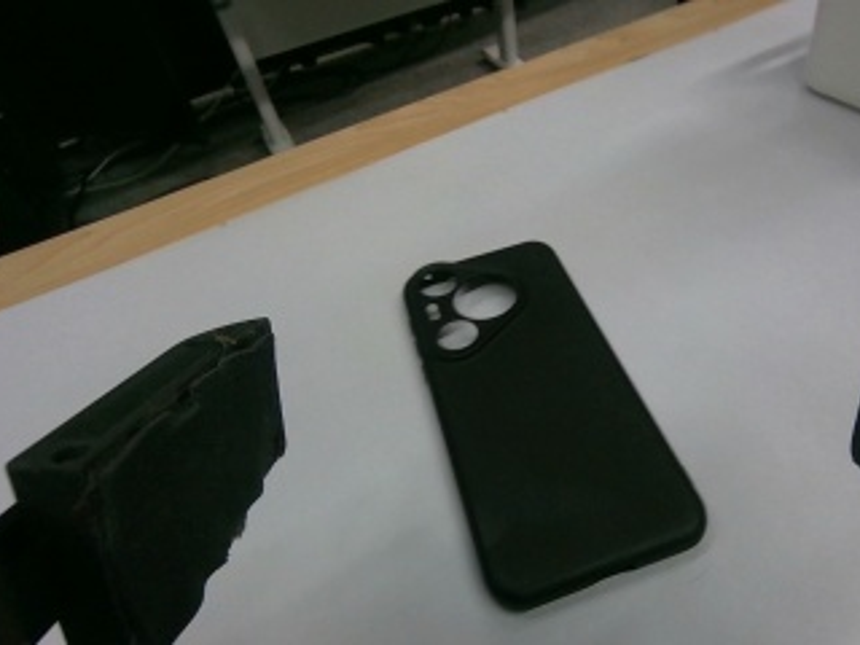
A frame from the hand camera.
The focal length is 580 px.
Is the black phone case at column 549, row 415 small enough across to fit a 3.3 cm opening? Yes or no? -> No
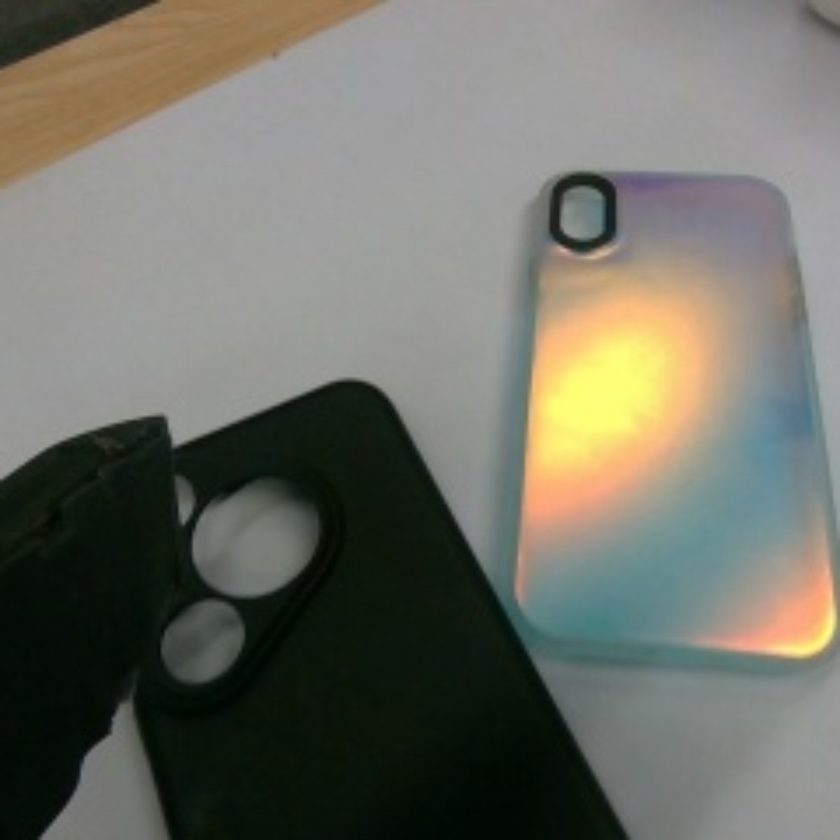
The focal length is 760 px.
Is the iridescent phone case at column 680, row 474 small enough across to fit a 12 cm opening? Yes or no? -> Yes
